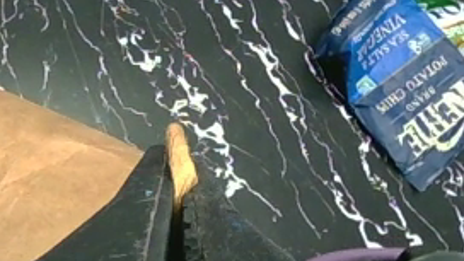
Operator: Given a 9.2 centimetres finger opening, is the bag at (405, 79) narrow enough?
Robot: No
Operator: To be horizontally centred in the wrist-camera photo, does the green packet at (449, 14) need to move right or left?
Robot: Left
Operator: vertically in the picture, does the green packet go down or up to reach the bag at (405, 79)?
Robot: Down
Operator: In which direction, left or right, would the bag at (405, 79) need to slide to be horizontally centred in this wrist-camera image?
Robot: Left
